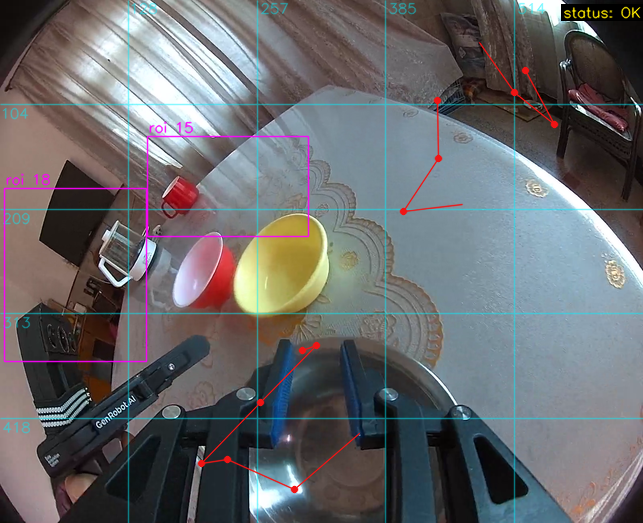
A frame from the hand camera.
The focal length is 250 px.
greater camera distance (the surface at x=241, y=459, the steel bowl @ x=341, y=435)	the steel bowl @ x=341, y=435
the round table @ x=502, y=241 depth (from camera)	0.17 m
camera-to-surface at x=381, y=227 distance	0.25 m
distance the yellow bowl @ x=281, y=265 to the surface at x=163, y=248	0.51 m
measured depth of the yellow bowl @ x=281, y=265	0.29 m
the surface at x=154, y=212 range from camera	1.68 m
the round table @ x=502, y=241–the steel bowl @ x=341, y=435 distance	0.21 m
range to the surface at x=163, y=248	0.61 m
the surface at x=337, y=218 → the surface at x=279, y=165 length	0.23 m
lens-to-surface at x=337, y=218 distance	0.29 m
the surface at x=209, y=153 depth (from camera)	1.49 m
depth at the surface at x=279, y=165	0.44 m
